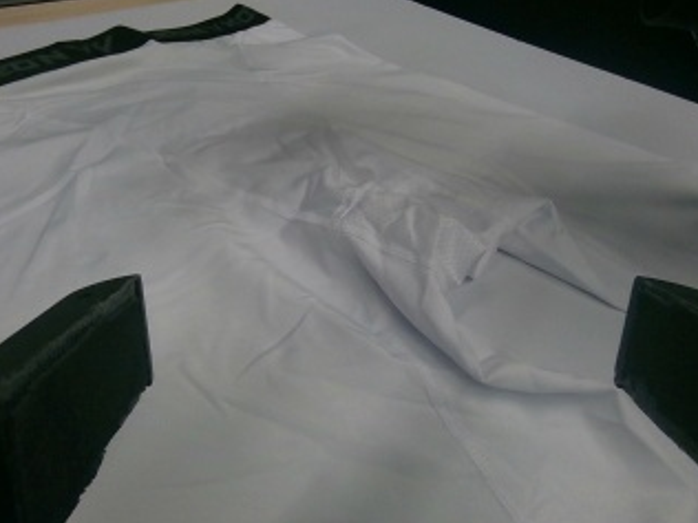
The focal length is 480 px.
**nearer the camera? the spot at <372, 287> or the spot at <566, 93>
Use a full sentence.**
Of the spot at <566, 93> and the spot at <372, 287>, the one nearer the lens is the spot at <372, 287>.

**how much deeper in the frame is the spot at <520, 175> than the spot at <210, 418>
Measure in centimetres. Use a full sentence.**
Along the optical axis, the spot at <520, 175> is offset behind the spot at <210, 418> by 15.8 centimeters.

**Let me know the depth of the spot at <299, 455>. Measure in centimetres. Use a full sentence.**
The spot at <299, 455> lies at roughly 15.5 centimeters from the camera.

